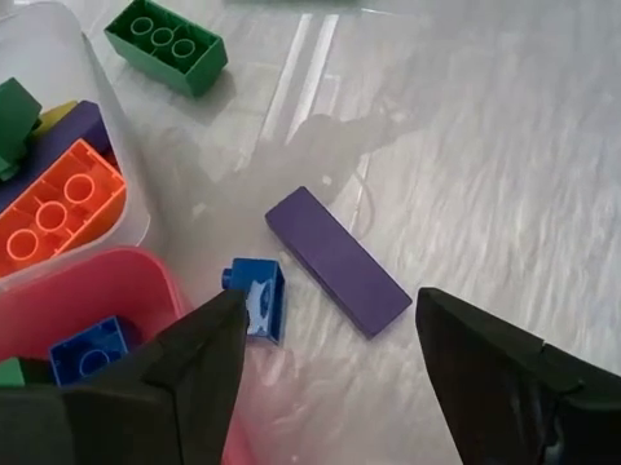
Counting pixel columns from the left edge, does the small blue block at (254, 277) sit in a lower-numbered column than the purple bar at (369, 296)? Answer: Yes.
For someone standing behind the camera and facing the same way, is the purple bar to their left or right of the small blue block at (254, 277)? Answer: Right.
